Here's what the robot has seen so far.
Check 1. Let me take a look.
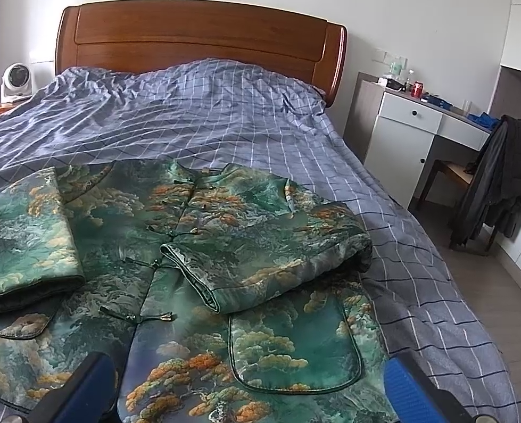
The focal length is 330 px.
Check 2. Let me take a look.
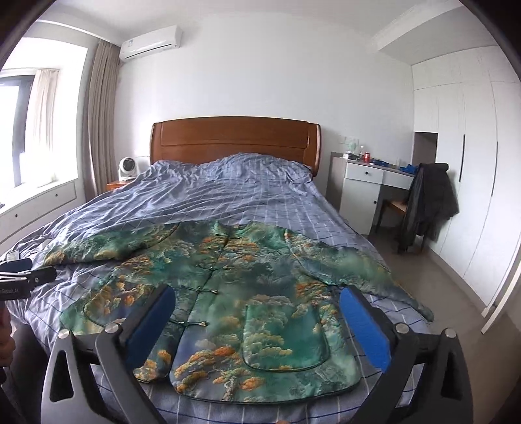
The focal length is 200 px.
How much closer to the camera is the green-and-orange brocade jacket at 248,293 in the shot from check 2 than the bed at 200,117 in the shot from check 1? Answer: 87.7cm
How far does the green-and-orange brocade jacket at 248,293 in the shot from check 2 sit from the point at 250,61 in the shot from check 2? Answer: about 226.2cm
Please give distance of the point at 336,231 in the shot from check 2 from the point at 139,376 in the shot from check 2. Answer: about 73.3cm
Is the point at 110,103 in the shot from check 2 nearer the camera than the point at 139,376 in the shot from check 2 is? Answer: nope
